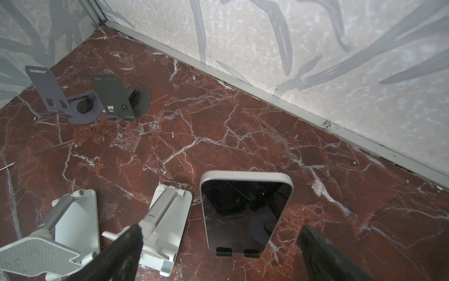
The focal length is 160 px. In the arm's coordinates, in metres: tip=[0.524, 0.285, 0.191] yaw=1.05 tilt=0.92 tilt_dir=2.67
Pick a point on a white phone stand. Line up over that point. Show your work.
White phone stand: at (36, 255)
Where the gripper would land: (224, 229)
Gap right in the picture: about -0.225 m
Gap up in the picture: about -0.029 m
Picture right, in the arm's axes = (cos(yaw), sin(yaw)) = (cos(1.05), sin(1.05)) = (0.498, 0.867)
Picture up, in the arm's axes = (-sin(yaw), cos(yaw)) = (-0.867, 0.498)
Move = gap right * picture right + gap up * picture up = -0.225 * (0.498, 0.867) + (-0.029) * (-0.867, 0.498) = (-0.087, -0.210) m
Target = tip + move = (0.524, 0.285) + (-0.087, -0.210) = (0.437, 0.075) m
Length of the move = sqrt((-0.087)^2 + (-0.210)^2) = 0.227 m
Lined up to begin with (within 0.02 m)? 0.227 >= 0.02, so no
